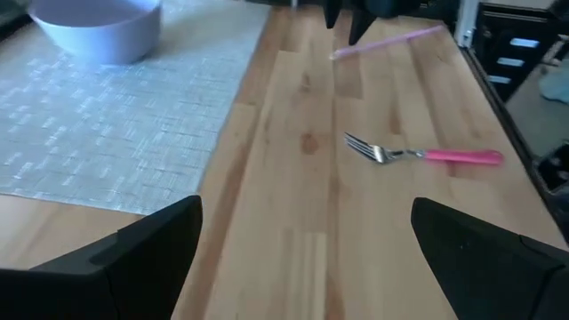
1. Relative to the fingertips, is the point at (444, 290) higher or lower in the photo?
Lower
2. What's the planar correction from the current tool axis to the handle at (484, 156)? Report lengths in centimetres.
Right by 21.9 centimetres and down by 5.1 centimetres
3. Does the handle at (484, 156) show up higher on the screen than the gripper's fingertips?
Yes
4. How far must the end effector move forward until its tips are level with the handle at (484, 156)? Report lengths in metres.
0.218 metres
